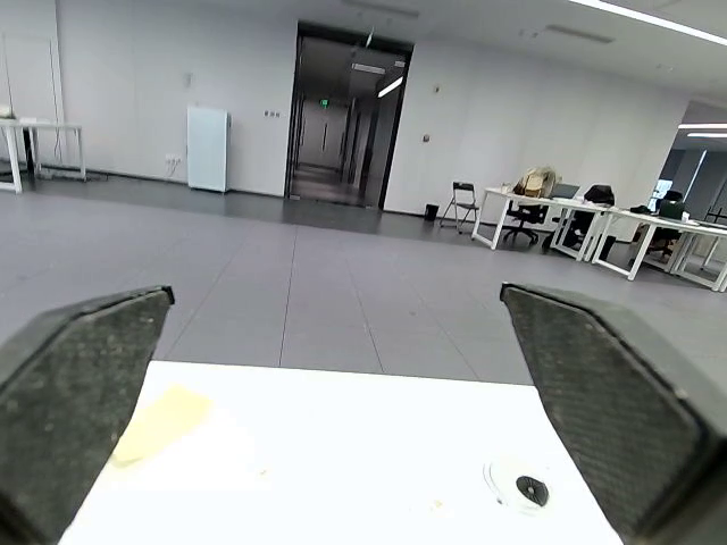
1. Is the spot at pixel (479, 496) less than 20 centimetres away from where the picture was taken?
nope
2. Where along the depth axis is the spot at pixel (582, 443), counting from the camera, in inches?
2.6 inches.
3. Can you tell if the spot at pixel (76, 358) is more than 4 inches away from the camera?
nope
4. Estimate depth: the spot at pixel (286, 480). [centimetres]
It's about 27.3 centimetres away.
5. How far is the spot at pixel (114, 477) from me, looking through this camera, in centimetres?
Somewhere near 25.5 centimetres.
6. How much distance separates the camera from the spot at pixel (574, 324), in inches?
Its depth is about 2.7 inches.
